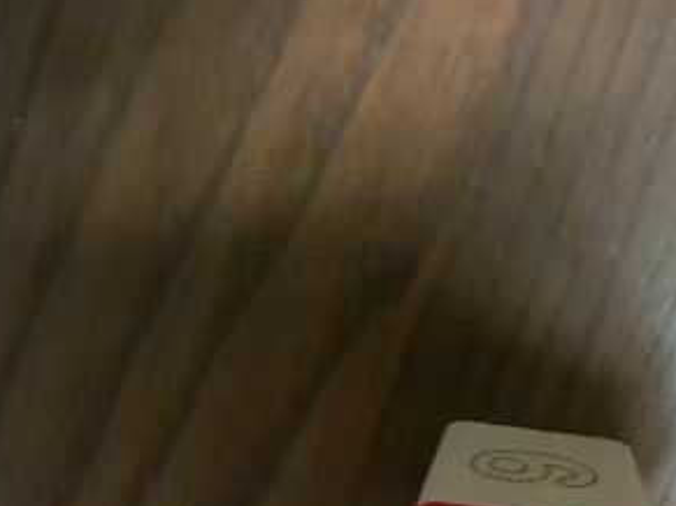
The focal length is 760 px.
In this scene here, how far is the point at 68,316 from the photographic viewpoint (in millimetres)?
136

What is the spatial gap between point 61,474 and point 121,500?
11 millimetres

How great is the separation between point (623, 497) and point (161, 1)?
0.331ft

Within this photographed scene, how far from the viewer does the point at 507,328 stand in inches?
4.60

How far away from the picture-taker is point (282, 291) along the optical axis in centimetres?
12.6

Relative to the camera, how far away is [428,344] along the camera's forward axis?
4.75 inches

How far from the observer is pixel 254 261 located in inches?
4.99

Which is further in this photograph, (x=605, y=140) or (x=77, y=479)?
(x=77, y=479)

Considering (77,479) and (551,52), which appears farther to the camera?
(77,479)

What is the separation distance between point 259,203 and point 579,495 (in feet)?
0.22

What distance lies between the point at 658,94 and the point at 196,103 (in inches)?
2.82

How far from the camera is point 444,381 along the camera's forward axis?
121 mm

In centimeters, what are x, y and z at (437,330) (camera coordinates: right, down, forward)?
(1.6, 1.2, 12.0)

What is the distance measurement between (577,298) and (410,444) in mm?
37

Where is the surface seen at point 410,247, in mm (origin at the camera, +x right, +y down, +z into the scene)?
(12, -1, 120)

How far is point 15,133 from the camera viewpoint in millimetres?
135

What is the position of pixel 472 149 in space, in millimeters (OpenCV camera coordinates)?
(21, -16, 115)

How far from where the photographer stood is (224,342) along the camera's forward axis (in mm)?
130

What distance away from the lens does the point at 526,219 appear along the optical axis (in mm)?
114

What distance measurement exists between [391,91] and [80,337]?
0.218 ft

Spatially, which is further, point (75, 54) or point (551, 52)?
point (75, 54)
